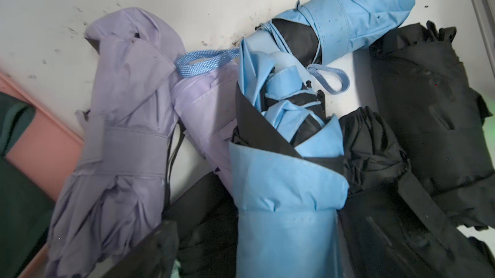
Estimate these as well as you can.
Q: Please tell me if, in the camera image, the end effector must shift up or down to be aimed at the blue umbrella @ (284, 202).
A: Up
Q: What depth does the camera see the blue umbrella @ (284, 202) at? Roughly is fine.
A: About 9 cm
